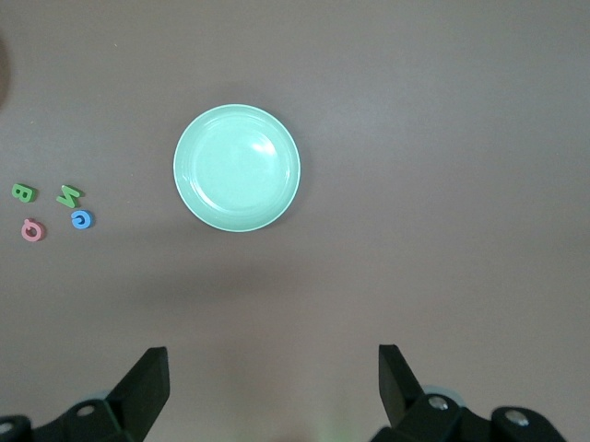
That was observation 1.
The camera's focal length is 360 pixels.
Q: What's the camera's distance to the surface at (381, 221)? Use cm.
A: ~60.0 cm
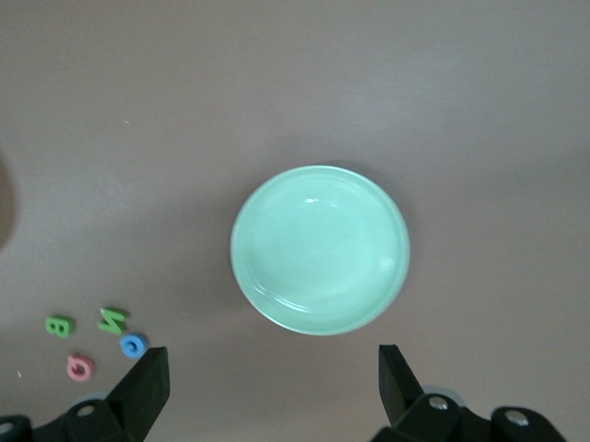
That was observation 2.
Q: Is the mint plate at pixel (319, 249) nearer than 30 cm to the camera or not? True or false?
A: false
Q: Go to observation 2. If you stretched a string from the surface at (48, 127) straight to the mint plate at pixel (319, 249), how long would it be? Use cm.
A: ~35.4 cm
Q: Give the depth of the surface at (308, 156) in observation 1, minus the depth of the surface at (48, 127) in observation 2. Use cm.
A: 16.2 cm
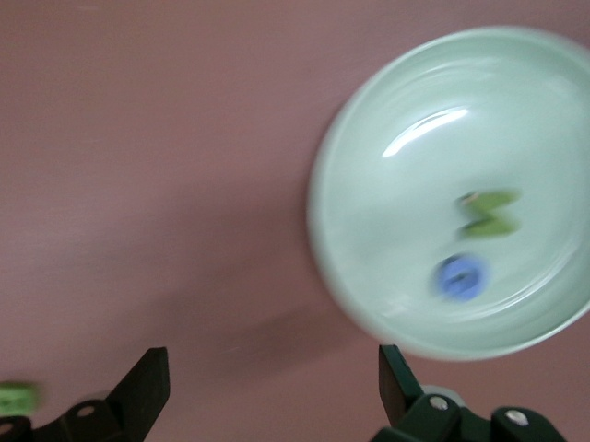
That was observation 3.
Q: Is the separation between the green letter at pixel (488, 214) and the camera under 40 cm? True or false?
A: true
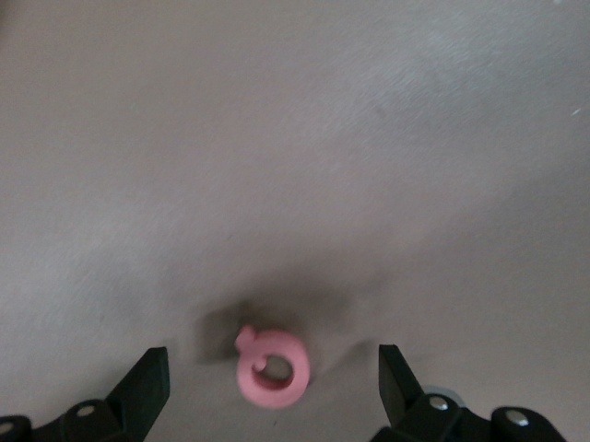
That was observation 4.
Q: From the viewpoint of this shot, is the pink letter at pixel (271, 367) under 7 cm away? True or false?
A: false
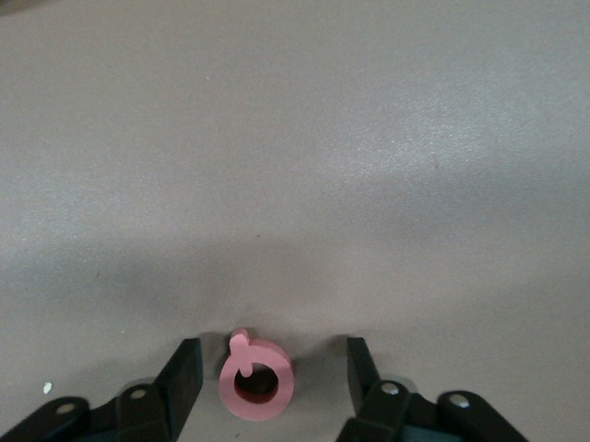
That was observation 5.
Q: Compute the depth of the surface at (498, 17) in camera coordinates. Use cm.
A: ~15.7 cm
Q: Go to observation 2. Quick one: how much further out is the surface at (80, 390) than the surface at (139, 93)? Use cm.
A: ~8.2 cm
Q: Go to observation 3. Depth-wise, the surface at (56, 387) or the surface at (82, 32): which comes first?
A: the surface at (82, 32)
